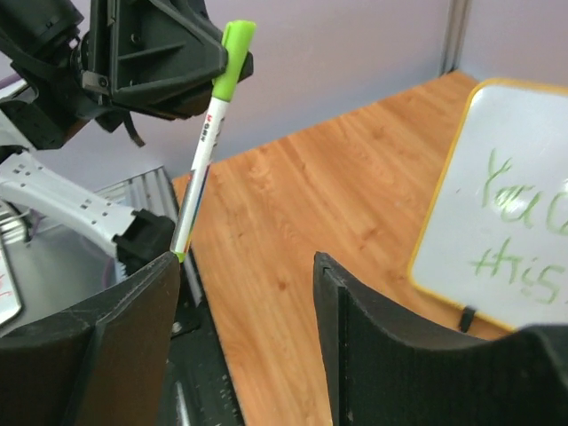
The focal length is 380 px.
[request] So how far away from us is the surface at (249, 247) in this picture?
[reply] 65.4 cm
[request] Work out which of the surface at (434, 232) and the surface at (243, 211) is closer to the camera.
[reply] the surface at (434, 232)
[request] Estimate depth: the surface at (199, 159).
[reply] 21.2 cm
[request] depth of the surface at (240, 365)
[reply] 52.0 cm
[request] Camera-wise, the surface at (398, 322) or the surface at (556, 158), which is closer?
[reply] the surface at (398, 322)
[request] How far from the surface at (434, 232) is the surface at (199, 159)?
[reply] 38.8 cm
